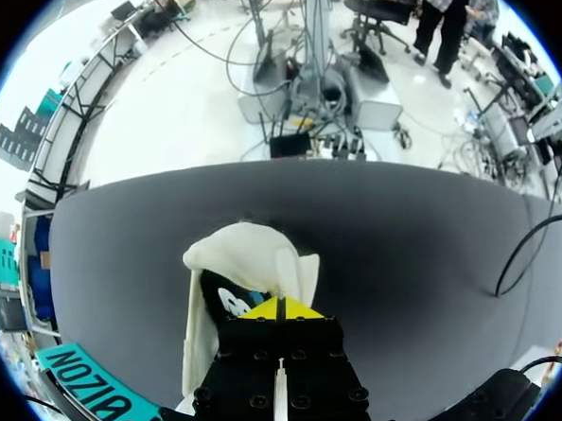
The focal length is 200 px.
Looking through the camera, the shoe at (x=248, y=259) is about 4.9 inches away.
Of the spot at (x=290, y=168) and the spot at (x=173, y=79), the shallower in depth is the spot at (x=290, y=168).
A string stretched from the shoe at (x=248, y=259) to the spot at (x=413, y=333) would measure 8.0 inches.
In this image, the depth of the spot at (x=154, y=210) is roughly 9.1 inches.
